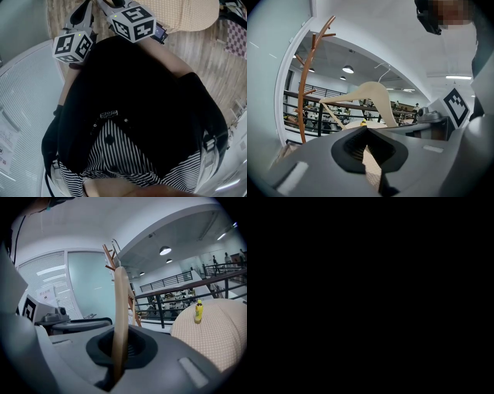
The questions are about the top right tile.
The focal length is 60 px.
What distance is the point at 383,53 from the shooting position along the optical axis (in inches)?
53.12

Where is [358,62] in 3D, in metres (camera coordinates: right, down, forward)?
(-0.896, -2.661, 4.197)

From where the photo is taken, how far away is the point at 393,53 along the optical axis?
1.57 metres

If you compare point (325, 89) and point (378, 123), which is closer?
point (378, 123)

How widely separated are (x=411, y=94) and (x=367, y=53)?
6.74 m

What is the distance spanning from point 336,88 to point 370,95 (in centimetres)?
716.5

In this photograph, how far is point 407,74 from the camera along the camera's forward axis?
196.5cm

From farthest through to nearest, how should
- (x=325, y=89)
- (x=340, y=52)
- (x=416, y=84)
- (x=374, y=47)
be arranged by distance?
(x=325, y=89) > (x=340, y=52) > (x=416, y=84) > (x=374, y=47)

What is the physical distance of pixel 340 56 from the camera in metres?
3.66

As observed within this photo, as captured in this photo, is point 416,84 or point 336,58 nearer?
point 416,84

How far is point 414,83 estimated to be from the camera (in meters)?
2.29

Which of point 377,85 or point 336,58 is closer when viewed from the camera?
point 377,85

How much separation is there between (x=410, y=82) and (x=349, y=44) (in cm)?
238.6

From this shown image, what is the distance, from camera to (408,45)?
1.70 meters

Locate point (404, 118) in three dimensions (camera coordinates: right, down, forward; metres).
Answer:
(1.411, 0.826, 2.360)

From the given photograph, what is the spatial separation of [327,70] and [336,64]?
1.13 m

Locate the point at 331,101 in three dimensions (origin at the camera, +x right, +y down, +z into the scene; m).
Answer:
(-0.138, 0.011, 0.200)

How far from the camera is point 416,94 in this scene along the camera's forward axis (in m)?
5.86

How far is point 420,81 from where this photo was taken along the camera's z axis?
2741mm

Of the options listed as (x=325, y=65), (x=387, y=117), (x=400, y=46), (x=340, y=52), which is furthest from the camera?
(x=325, y=65)

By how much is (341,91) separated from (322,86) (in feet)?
6.76

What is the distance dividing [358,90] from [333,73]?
6.80 meters

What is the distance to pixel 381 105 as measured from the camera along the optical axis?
0.14 meters
